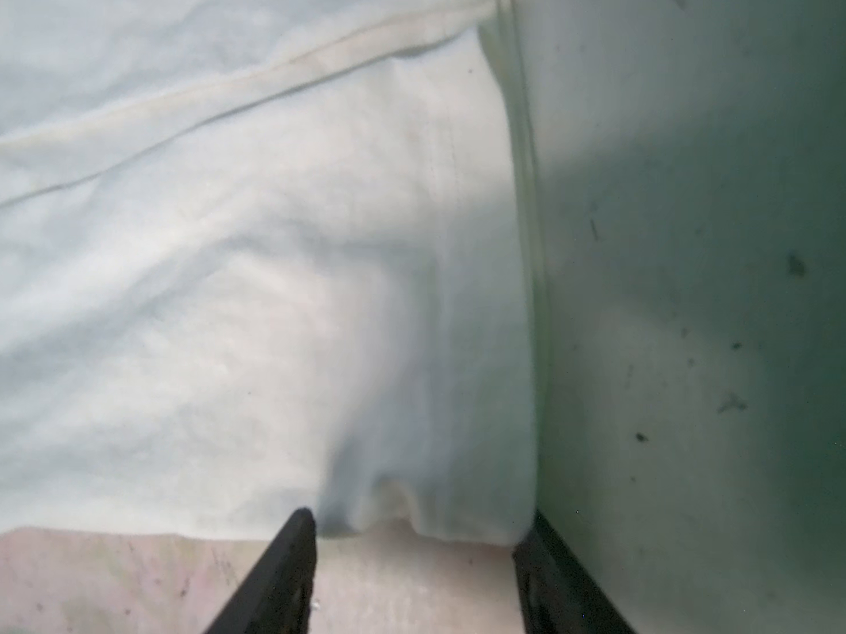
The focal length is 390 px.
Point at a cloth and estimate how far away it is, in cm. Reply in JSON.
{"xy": [190, 326], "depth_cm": 11.0}
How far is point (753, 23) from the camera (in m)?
0.089
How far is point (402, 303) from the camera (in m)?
0.098
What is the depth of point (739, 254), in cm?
8.9
